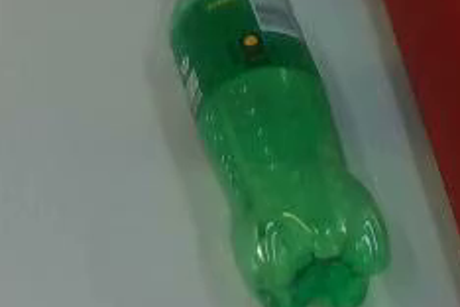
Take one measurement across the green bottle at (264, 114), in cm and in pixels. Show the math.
Physical size ≈ 5.6 cm
Edge pixels: (204, 141), (323, 90)
Size in pixels = √((323 - 204)² + (141 - 90)²) = 129 px
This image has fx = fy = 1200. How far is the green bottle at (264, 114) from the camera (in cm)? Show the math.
Distance from the camera = focal length · physical size / size in pixels = 1200 · 5.6 / 129 = 52.1 cm
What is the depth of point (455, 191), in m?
0.518
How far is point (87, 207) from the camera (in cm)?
54.0
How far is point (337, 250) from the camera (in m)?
0.479
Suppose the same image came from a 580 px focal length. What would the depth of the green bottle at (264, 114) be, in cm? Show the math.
Distance from the camera = focal length · physical size / size in pixels = 580 · 5.6 / 129 = 25.2 cm
